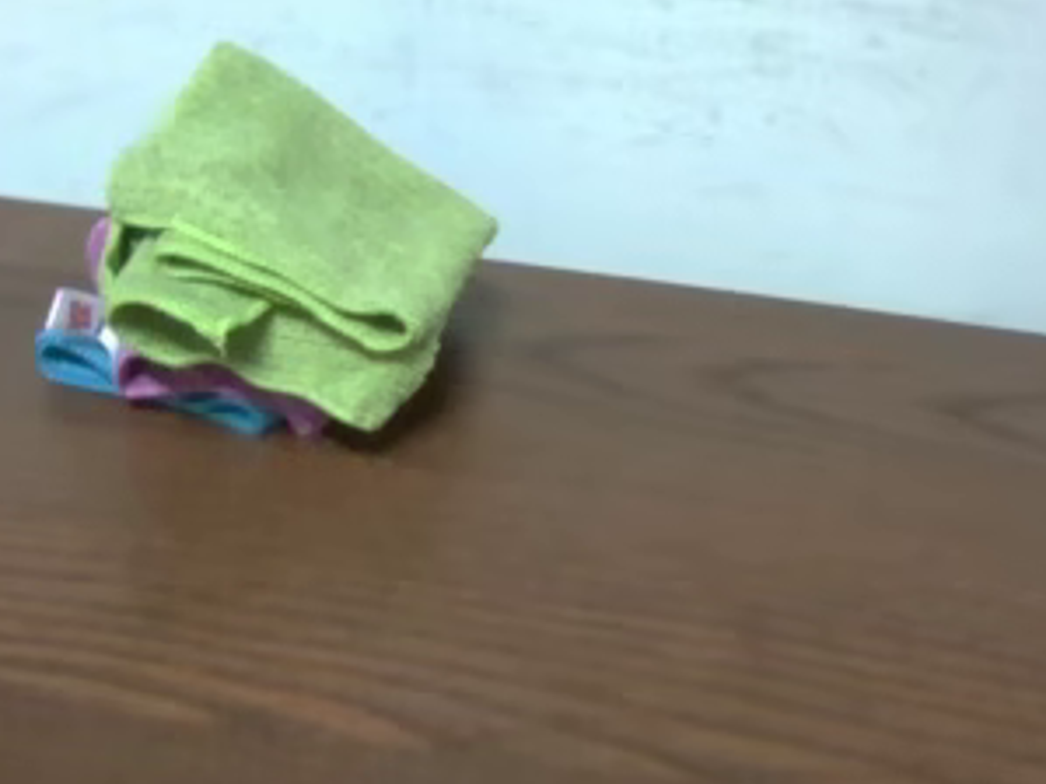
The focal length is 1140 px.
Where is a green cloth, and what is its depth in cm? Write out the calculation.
Location: (292, 243)
Edge pixels: (123, 153), (431, 359)
Apparent size = sqrt((431 - 123)**2 + (359 - 153)**2) = 371 px
Actual size ~ 13.4 cm
Depth = focal length * actual size / apparent size = 1140 * 13.4 / 371 = 41.2 cm
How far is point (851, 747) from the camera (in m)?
0.347
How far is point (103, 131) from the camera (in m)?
0.603
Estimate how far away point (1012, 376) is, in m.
0.573
